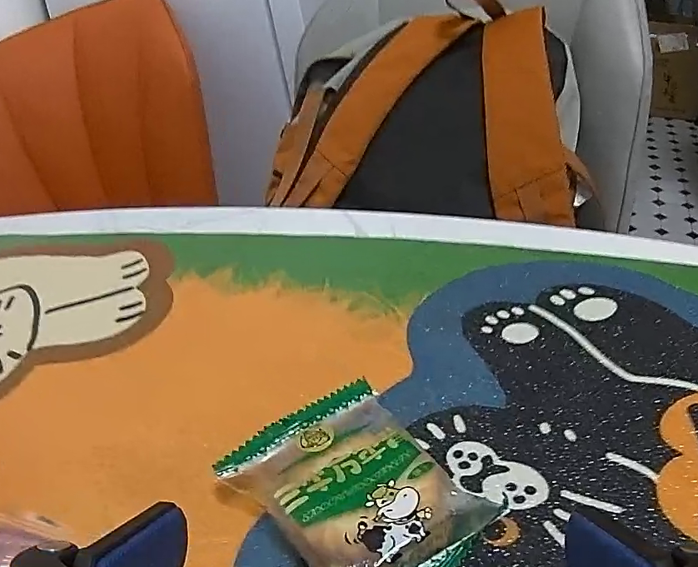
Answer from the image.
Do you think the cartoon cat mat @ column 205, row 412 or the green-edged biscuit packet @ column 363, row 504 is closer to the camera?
The green-edged biscuit packet.
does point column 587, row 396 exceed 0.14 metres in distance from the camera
Yes.
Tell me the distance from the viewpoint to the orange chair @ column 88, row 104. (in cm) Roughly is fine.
About 97 centimetres.
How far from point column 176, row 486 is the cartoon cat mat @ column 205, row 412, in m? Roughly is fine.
About 0.04 metres.
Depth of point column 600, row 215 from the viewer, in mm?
About 557 millimetres.
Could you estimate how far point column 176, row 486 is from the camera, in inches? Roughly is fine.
About 8 inches.
